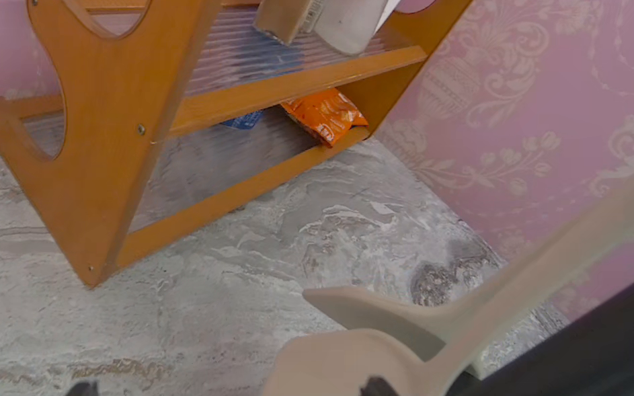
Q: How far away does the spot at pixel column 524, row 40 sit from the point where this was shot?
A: approximately 682 millimetres
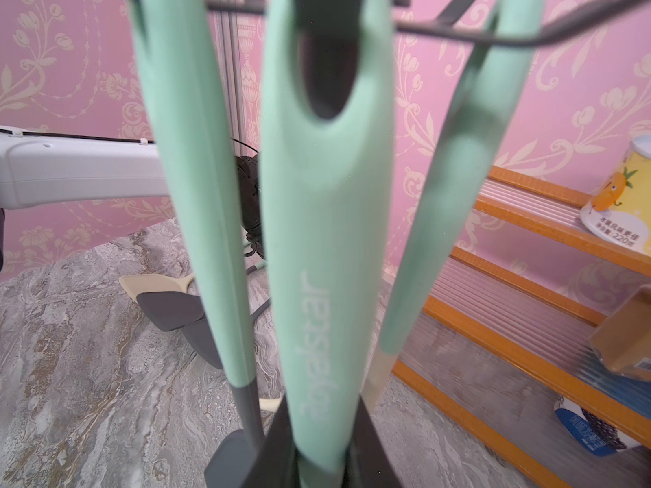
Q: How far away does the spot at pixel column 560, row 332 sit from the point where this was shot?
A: approximately 327 millimetres
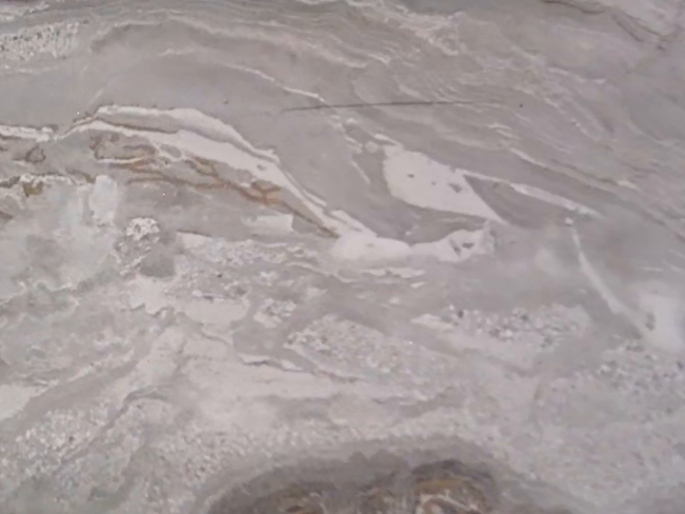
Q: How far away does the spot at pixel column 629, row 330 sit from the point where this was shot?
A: approximately 232 millimetres
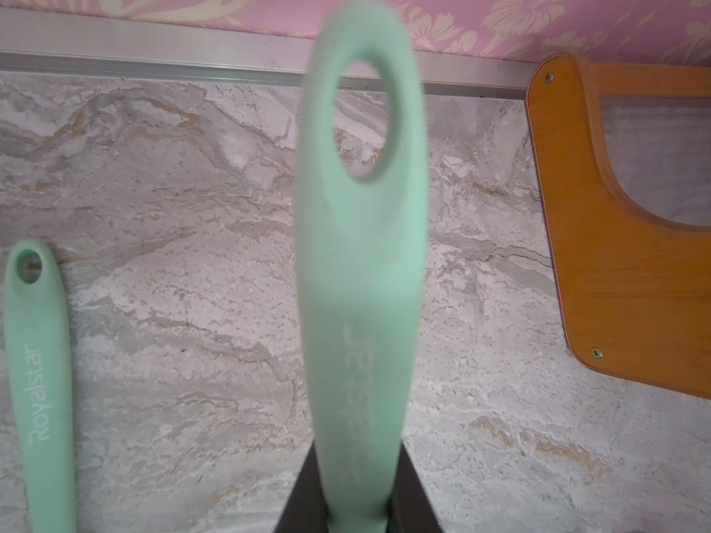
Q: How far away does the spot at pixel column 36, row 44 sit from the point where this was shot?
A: approximately 145 millimetres
